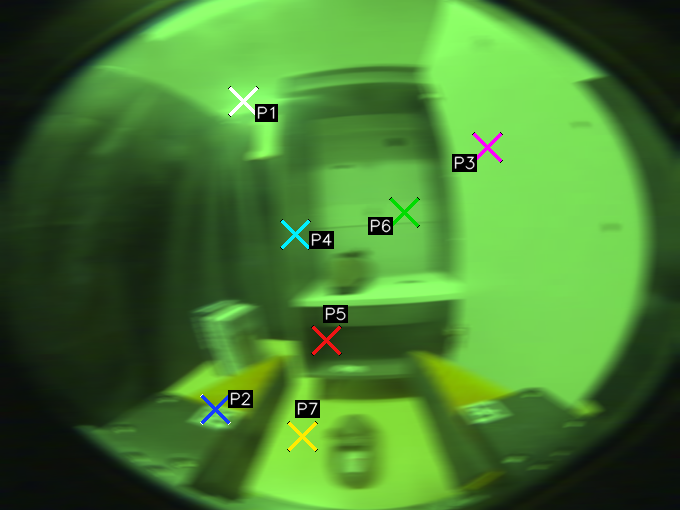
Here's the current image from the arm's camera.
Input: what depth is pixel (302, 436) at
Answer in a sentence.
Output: The depth of pixel (302, 436) is 15.3 inches.
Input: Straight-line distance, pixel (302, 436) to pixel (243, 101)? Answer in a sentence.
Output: Measured point to point, pixel (302, 436) and pixel (243, 101) are 62.4 inches apart.
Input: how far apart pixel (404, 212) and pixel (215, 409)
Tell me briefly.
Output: Straight-line distance, pixel (404, 212) to pixel (215, 409): 29.0 inches.
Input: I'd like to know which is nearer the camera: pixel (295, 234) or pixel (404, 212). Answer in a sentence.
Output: Measured from the camera, the closer of pixel (295, 234) and pixel (404, 212) is pixel (295, 234).
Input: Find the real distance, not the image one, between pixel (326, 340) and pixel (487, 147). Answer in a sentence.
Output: A string stretched from pixel (326, 340) to pixel (487, 147) would measure 26.4 inches.
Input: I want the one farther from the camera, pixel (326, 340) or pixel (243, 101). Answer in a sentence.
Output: Measured from the camera, the farther of pixel (326, 340) and pixel (243, 101) is pixel (243, 101).
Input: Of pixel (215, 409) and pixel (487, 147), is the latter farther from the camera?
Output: yep
